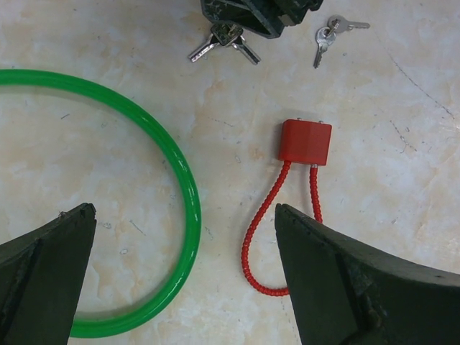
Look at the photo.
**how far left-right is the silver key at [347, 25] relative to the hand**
right by 128 millimetres

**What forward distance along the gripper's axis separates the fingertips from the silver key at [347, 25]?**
162 millimetres

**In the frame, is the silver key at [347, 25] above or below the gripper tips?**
above

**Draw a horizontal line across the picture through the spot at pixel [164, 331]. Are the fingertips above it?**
yes

